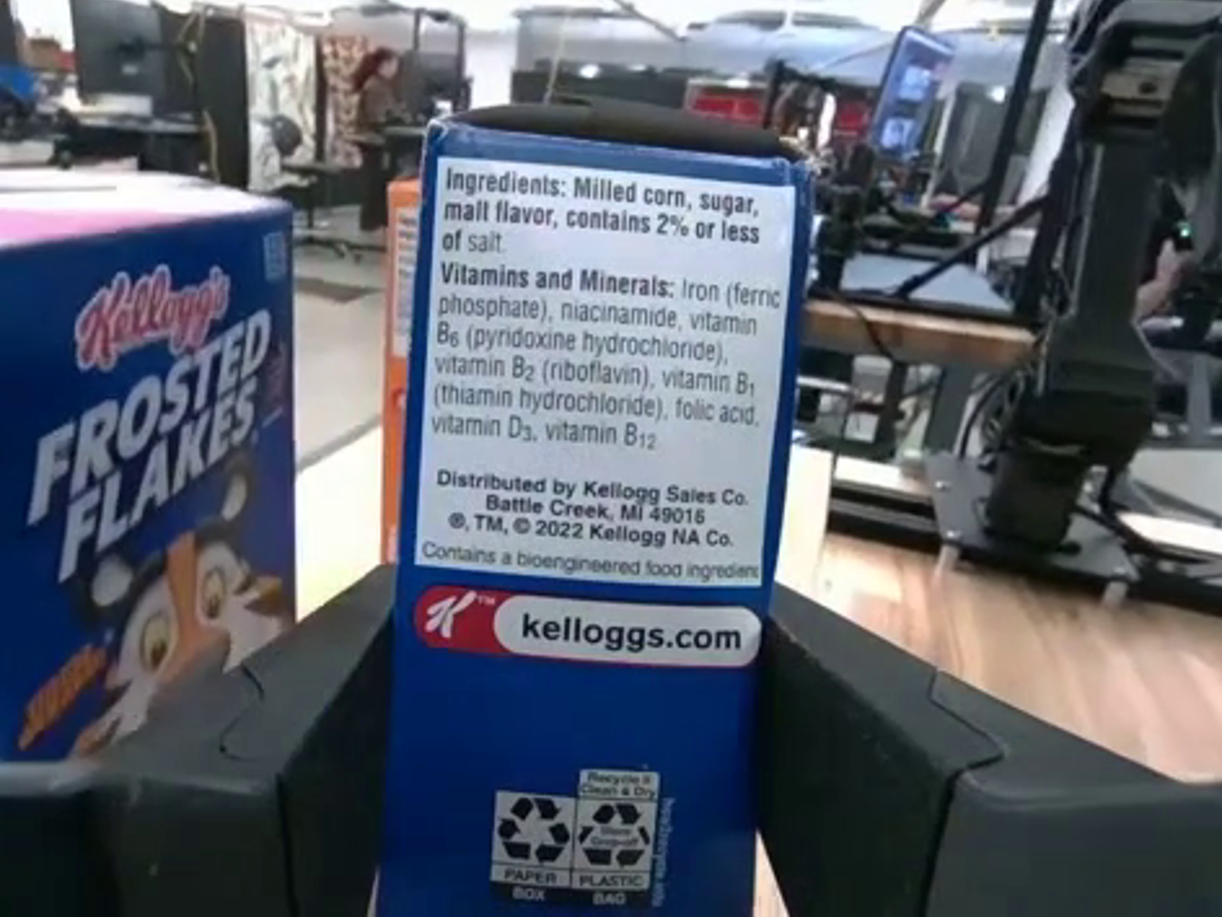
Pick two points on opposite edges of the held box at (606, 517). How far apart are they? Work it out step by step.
Physical size ≈ 3.9 cm
Edges: (403, 503), (780, 529)
Size in the image = √((780 − 403)² + (529 − 503)²) = 378 px
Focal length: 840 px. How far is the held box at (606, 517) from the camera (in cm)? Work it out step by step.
Depth = focal length × physical size ÷ size in the image = 840 × 3.9 ÷ 378 = 8.7 cm
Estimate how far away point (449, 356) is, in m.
0.09
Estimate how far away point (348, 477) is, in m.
0.71
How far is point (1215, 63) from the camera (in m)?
0.29
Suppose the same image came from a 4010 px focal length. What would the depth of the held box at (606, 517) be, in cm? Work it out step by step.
Depth = focal length × physical size ÷ size in the image = 4010 × 3.9 ÷ 378 = 41.4 cm
